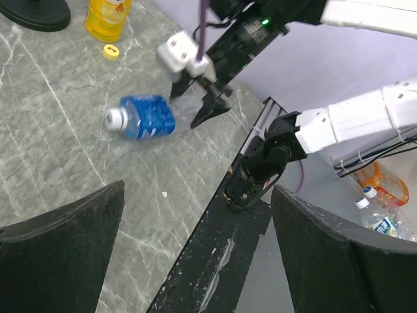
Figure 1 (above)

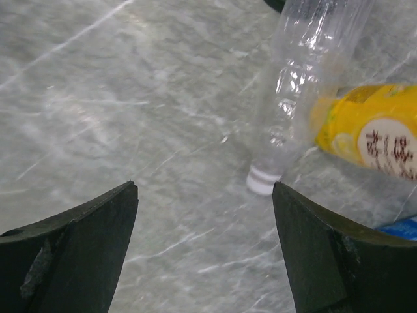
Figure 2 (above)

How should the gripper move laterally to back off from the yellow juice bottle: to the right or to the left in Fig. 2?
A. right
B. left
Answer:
B
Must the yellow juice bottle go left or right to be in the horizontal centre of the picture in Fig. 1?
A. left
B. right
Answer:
B
